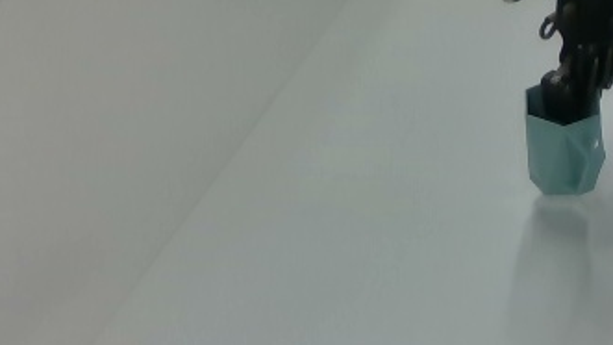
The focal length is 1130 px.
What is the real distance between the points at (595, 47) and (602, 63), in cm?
3.3
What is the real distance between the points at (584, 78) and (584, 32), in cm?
6.9
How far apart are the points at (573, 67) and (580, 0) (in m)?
0.077
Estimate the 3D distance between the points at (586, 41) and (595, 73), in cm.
4.4
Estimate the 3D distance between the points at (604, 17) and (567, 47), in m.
0.052
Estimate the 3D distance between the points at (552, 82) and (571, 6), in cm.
7.9
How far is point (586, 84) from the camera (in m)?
1.161
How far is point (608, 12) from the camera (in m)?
1.090
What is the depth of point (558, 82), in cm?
112.7
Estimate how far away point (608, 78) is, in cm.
119.4
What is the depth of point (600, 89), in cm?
119.0
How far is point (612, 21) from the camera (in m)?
1.097
